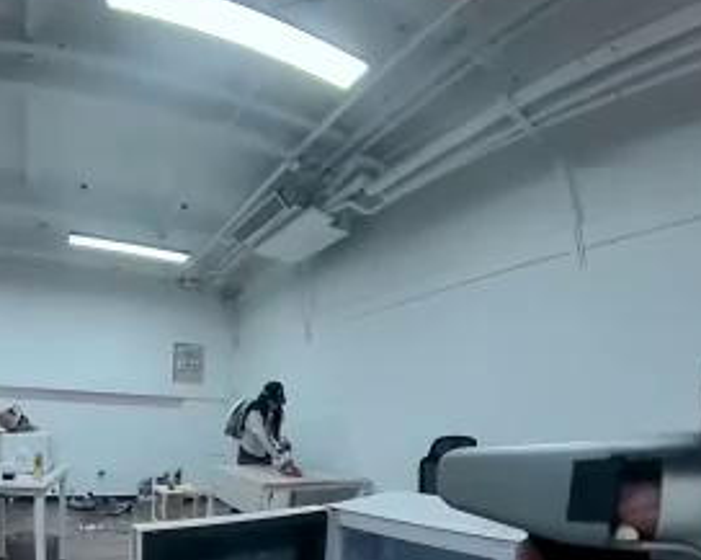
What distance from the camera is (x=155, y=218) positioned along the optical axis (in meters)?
3.954

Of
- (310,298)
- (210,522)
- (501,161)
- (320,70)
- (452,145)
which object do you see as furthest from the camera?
(310,298)

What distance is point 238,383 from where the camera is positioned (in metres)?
5.109

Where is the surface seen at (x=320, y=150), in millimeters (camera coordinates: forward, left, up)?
(3393, 211, 1070)

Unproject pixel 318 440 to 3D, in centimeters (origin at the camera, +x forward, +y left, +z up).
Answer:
(358.2, 25.3, -151.7)

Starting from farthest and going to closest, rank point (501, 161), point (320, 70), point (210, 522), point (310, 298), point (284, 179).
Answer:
point (310, 298), point (284, 179), point (501, 161), point (320, 70), point (210, 522)

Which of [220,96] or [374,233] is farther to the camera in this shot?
[374,233]

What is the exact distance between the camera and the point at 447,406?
2.711m

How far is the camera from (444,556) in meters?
0.699

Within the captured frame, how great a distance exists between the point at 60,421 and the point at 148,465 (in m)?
1.285

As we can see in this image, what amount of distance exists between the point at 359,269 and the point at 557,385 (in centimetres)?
201.6

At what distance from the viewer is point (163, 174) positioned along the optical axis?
3.463 metres

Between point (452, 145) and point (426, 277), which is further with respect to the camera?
point (426, 277)

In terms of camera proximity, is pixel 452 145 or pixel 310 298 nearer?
pixel 452 145

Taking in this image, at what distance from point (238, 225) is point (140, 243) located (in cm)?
97.1

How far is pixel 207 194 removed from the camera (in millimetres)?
3878

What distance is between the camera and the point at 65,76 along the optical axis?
2.208 meters

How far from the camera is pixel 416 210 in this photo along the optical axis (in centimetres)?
341.1

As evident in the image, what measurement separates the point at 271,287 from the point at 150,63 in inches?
118.52

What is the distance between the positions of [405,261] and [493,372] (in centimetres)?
117.7

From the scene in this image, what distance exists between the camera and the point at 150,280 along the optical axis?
4840 mm

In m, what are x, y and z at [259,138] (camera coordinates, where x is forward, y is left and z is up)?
(3.070, 0.649, 1.119)

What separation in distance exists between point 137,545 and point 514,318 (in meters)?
2.541
